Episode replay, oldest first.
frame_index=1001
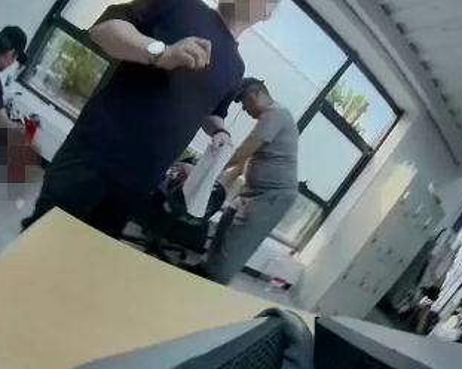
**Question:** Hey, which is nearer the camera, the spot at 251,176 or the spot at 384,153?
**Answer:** spot at 251,176

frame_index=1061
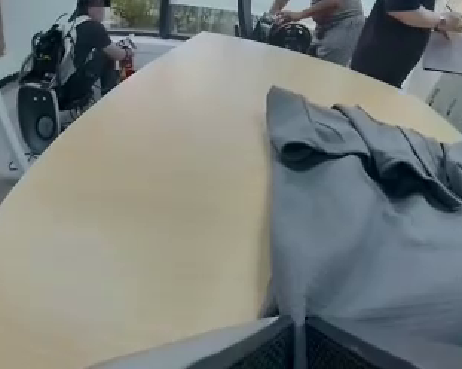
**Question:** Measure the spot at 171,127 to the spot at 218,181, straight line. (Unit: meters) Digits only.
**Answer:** 0.10

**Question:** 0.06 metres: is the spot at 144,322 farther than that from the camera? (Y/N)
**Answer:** Y.

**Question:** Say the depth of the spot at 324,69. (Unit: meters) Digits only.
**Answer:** 0.65

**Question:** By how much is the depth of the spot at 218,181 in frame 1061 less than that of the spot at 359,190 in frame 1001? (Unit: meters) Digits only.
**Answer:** 1.87

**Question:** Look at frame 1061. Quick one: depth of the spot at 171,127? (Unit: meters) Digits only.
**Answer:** 0.26

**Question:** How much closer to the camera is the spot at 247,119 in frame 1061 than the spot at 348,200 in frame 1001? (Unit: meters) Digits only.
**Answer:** 1.87

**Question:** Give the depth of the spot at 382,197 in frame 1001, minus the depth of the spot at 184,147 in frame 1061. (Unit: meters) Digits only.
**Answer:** 1.51

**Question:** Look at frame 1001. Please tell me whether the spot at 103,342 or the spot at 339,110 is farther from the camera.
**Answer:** spot at 339,110

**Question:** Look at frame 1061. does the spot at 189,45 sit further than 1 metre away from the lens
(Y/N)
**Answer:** N.

